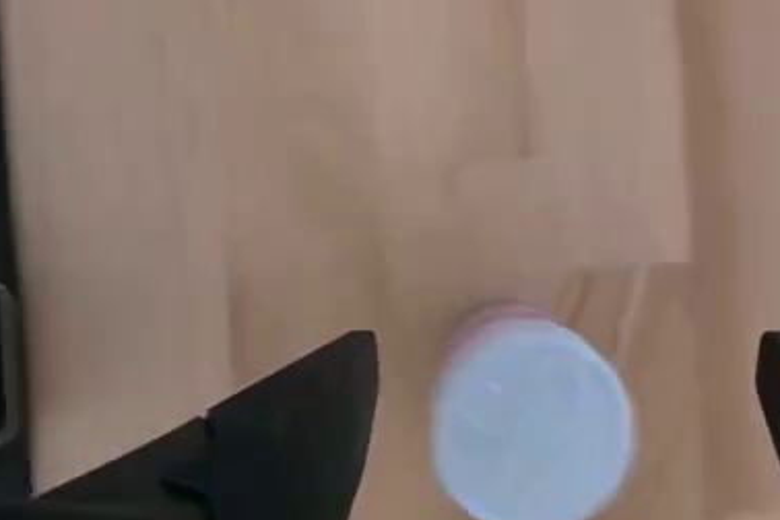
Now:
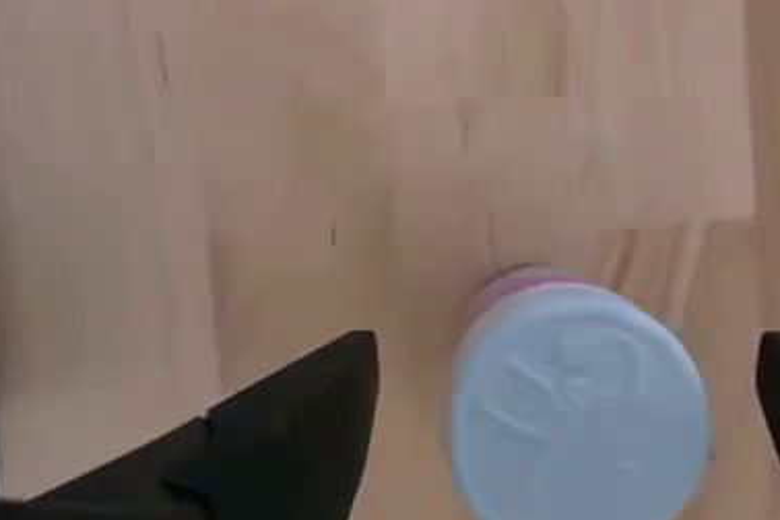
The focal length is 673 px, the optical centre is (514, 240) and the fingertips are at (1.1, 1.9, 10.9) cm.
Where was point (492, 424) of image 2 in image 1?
[470, 431]
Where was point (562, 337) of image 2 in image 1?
[524, 363]
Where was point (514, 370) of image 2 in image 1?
[488, 388]
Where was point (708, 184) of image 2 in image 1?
[649, 236]
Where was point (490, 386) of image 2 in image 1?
[468, 401]
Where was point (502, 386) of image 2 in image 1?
[478, 401]
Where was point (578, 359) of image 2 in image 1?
[536, 382]
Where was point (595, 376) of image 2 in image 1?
[547, 391]
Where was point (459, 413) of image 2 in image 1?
[442, 424]
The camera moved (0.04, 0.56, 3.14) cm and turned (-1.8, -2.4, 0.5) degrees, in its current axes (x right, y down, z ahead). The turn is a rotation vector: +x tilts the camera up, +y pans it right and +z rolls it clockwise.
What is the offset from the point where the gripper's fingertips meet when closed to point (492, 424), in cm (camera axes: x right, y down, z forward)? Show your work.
Same point in image 1: (470, 431)
Lens distortion: small
With the camera's turn undone = (470, 431) rotated by (1.8, 2.4, -0.5) degrees = (500, 408)
Disparity in y = 408 - 424 = -16 px
Pixels from centre = 408 - 240 = 168 px
Depth = (focal length * move down - pixels from centre * move ahead) / disparity = (673 * 0.56 - 168 * 3.14) / (-16) = (376.88 - 527.52) / (-16) = -150.64 / (-16) = 9.4 cm
Right of the camera = (x - centre x) * depth / focal length = (492 - 514) * 9.4 / 673 = -0.3 cm
Down from the camera = (y - centre y) * depth / focal length = (424 - 240) * 9.4 / 673 = 2.6 cm
Offset = (right, down, depth) - fingertips = (-0.3, 2.6, 9.4) - (1.1, 1.9, 10.9) = (-1.4, 0.7, -1.5) cm
If I closed now, would that point be between the fingertips? yes
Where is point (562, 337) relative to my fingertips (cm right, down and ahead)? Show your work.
Same point in image 1: (524, 363)
Lens distortion: small
With the camera's turn undone = (524, 363) rotated by (1.8, 2.4, -0.5) degrees = (553, 341)
Disparity in x = 553 - 562 = -9 px, too small to triangulate
Depth ~ 9.2 cm
Right of the camera = (x - centre x) * depth / focal length = (562 - 514) * 9.2 / 673 = 0.7 cm
Down from the camera = (y - centre y) * depth / focal length = (337 - 240) * 9.2 / 673 = 1.3 cm
Offset = (right, down, depth) - fingertips = (0.7, 1.3, 9.2) - (1.1, 1.9, 10.9) = (-0.4, -0.6, -1.7) cm
If I closed now, would that point be between the fingertips? maybe
